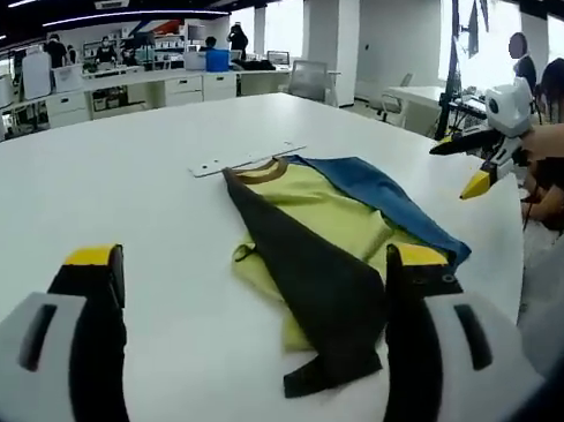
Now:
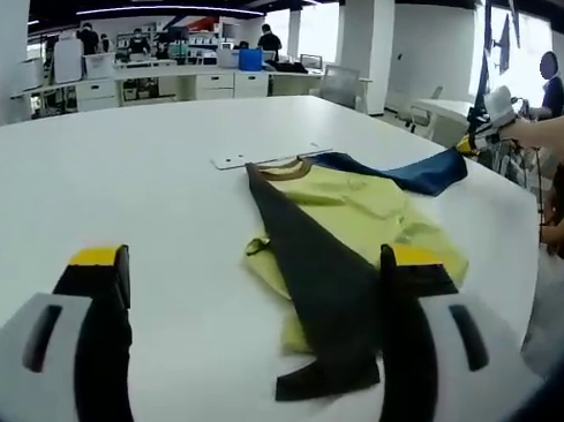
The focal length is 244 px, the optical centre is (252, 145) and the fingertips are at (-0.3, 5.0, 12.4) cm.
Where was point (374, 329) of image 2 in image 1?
[369, 321]
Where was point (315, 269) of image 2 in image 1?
[303, 269]
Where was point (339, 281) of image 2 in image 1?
[329, 279]
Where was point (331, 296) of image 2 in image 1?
[323, 294]
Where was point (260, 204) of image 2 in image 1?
[241, 209]
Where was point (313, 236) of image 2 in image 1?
[298, 237]
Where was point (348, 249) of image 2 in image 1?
[334, 246]
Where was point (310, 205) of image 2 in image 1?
[290, 205]
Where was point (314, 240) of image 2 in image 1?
[299, 241]
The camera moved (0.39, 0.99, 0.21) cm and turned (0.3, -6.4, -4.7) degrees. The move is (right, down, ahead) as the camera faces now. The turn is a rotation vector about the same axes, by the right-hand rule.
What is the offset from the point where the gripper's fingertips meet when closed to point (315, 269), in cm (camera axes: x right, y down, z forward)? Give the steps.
In image 1: (303, 269)
Lens distortion: significant, but it mostly cancels in the depth
With the camera's turn undone = (303, 269) rotated by (-0.3, 6.4, 4.7) degrees = (322, 279)
Parallax in y = 279 − 269 = 10 px
Pixels from centre = 279 − 145 = 134 px
Depth = (focal length × move down − pixels from centre × move ahead) ÷ parallax = (244 × 0.99 − 134 × 0.21) ÷ 10 = (241.56 − 28.14) ÷ 10 = 213.42 ÷ 10 = 21.3 cm
Right of the camera ≈ 6.3 cm
Down from the camera ≈ 12.2 cm
From the fingertips = (right, down, depth) − fingertips = (6.3, 12.2, 21.3) − (-0.3, 5.0, 12.4) = (6.6, 7.2, 8.9) cm
Between the fingers? no
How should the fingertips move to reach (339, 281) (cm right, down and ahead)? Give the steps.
In image 1: (329, 279)
Lens distortion: too large to triangulate
Estimated depth ≈ 19.2 cm
Right of the camera ≈ 8.2 cm
Down from the camera ≈ 12.8 cm
From the fingertips = (right, down, depth) − fingertips = (8.2, 12.8, 19.2) − (-0.3, 5.0, 12.4) = (8.5, 7.8, 6.8) cm
Between the fingers? no
